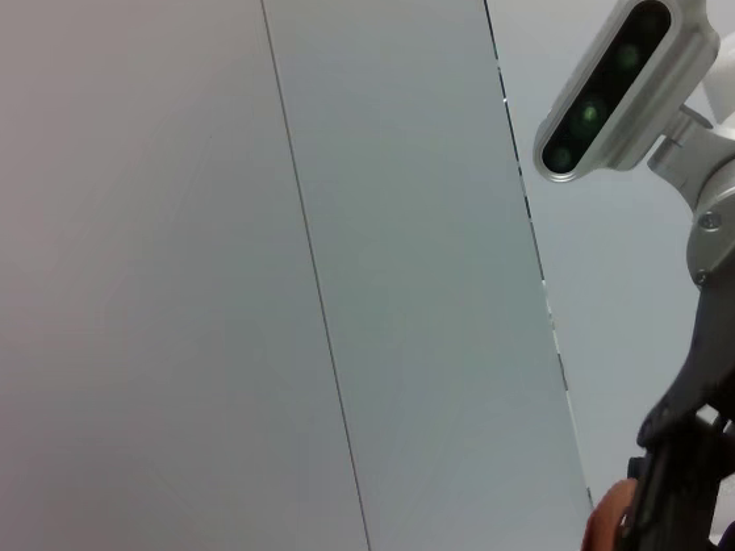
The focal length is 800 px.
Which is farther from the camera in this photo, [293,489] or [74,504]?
[293,489]

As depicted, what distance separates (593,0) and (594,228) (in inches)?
9.82

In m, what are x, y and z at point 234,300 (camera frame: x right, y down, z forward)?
(-0.092, 0.017, 0.555)

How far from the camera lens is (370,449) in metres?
0.645

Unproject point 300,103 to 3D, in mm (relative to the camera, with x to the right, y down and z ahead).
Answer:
(-54, -140, 652)

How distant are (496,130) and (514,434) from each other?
345 mm

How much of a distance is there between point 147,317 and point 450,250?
1.235ft

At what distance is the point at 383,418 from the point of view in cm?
66.4

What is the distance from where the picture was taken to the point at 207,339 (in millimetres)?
530

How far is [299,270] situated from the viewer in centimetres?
61.4

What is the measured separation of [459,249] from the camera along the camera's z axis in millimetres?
814

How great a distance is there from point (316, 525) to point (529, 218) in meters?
0.509

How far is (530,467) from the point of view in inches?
33.45

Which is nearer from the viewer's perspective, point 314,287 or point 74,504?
point 74,504

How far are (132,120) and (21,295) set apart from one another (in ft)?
0.460

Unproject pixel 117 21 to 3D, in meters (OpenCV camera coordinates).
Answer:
(-0.160, -0.163, 0.522)

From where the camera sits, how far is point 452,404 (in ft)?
2.468

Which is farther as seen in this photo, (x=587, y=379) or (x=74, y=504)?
(x=587, y=379)

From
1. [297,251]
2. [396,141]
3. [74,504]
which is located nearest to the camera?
[74,504]

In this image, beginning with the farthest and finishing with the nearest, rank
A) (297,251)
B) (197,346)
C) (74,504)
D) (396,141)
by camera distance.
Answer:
(396,141) > (297,251) > (197,346) > (74,504)

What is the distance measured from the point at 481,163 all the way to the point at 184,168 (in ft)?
1.392

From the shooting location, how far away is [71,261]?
0.464 metres

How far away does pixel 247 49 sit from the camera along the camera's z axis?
0.613 m
